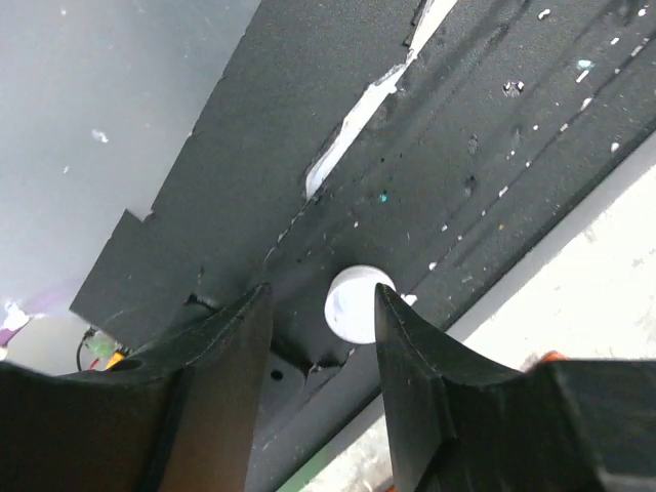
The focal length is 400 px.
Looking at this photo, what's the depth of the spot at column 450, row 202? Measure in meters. Approx. 0.16 meters
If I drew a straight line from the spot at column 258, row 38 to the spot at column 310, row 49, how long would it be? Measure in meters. Approx. 0.02 meters
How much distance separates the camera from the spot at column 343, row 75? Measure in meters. Approx. 0.15 meters
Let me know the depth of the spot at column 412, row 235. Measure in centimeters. Approx. 17 centimeters
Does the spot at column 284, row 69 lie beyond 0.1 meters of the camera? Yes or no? Yes
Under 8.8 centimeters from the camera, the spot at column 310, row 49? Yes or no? No
